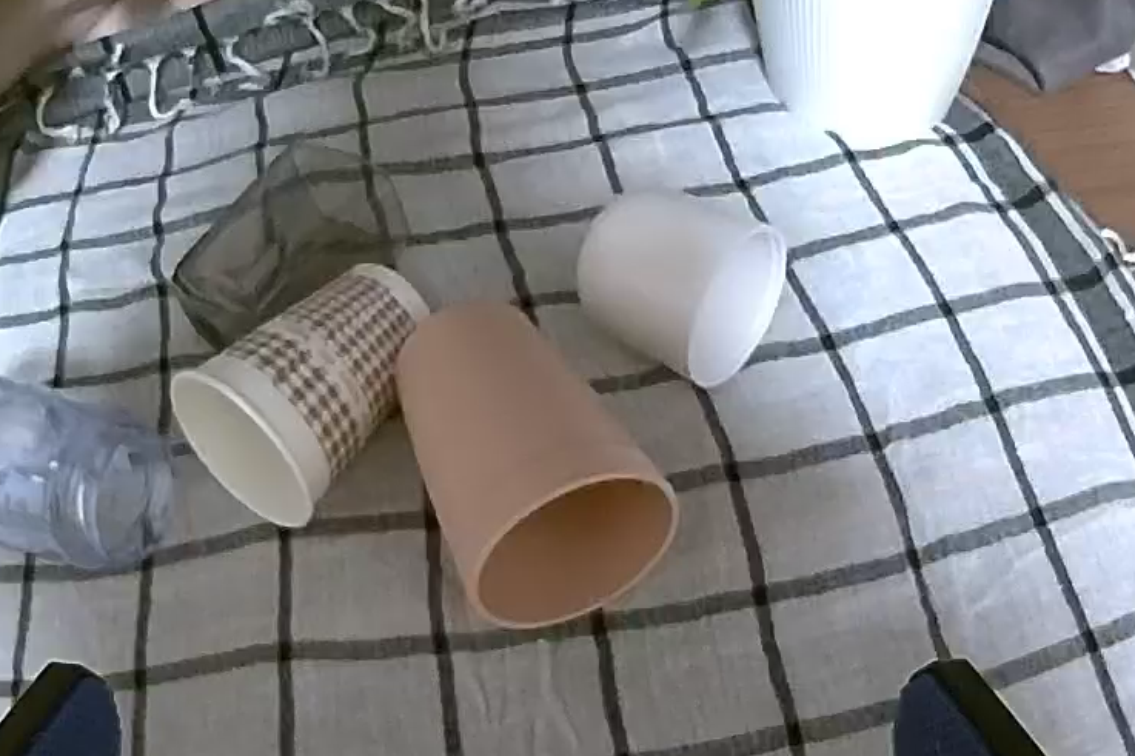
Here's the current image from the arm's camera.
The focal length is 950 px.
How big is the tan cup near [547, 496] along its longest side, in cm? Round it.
12

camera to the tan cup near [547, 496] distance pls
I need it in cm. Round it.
28

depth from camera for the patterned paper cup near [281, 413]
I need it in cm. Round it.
33

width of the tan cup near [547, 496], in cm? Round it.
7

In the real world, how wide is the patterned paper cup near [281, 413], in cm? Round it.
6

